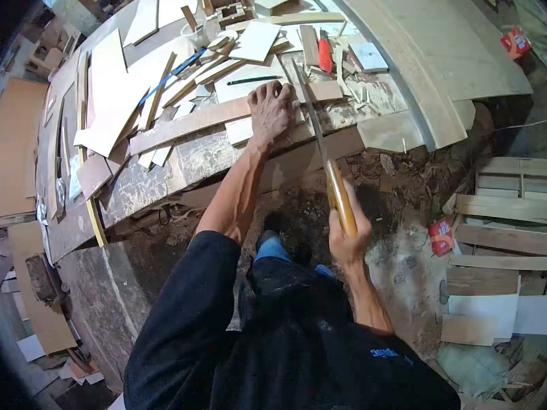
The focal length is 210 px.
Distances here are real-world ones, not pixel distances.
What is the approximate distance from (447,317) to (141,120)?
2.60 meters

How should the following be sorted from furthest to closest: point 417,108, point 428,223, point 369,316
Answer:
1. point 428,223
2. point 417,108
3. point 369,316

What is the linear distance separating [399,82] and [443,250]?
1433mm

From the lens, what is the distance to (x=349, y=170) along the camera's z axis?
1.29m

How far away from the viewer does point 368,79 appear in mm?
444

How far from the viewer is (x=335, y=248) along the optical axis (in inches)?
13.04

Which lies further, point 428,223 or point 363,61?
point 428,223

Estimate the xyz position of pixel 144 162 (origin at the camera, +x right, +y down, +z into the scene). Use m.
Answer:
(-0.348, -0.111, 0.478)

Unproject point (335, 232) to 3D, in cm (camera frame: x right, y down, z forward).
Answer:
(10.1, 4.6, 33.2)

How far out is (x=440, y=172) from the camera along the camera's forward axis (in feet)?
4.04

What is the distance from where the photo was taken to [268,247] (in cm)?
76.8

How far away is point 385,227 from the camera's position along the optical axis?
1292 mm

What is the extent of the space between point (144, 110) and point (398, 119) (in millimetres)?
681

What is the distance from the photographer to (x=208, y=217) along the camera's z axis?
0.970ft

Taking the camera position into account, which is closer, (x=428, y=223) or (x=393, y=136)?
(x=393, y=136)

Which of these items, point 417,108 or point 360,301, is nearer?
point 360,301

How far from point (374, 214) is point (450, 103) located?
1.00m

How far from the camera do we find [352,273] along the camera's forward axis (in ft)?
1.08

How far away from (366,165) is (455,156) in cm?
87.6

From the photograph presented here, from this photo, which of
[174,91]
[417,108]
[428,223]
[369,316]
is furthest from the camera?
[428,223]

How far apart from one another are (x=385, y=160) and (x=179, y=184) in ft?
4.26

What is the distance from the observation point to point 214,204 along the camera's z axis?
1.003ft

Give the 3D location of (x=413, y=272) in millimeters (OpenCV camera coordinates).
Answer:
(1049, 524, 1270)
